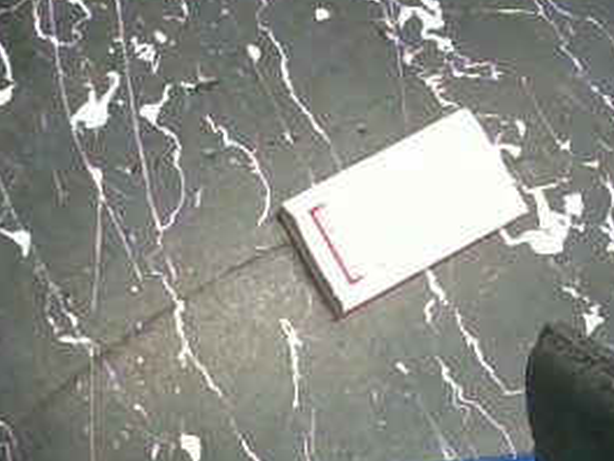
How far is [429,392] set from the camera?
317mm

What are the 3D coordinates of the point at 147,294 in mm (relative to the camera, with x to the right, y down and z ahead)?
(-50, 20, 311)

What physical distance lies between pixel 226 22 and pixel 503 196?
10.6 centimetres

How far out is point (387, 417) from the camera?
1.030 ft

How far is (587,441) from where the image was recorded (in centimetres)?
12.7

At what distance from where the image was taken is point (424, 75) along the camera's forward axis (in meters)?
0.337

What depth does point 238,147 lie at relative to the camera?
0.324m

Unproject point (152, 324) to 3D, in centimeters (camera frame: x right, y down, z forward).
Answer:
(-4.8, 2.9, 30.9)

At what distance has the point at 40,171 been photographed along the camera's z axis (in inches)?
12.33

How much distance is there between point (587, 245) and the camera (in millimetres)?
334

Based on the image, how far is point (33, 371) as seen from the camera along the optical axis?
30.1 centimetres

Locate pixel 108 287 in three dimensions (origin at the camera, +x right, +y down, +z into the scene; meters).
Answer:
(-0.062, 0.018, 0.309)

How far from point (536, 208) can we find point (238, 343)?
0.107m

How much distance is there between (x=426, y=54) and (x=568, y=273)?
0.280 ft

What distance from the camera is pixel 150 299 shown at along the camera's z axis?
1.019 ft

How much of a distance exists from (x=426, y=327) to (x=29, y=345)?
0.406 ft
